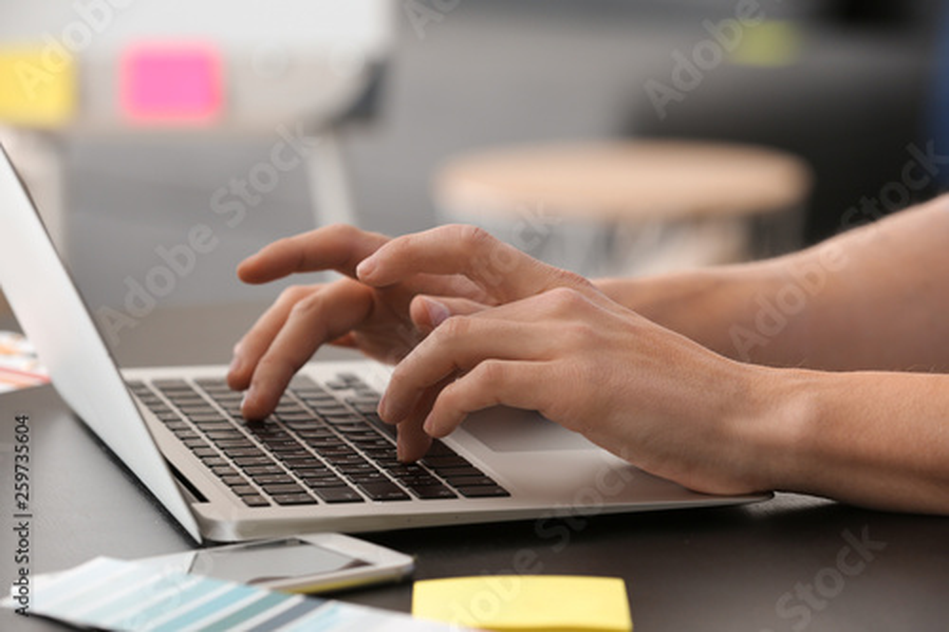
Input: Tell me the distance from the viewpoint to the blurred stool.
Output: approx. 6.6 feet
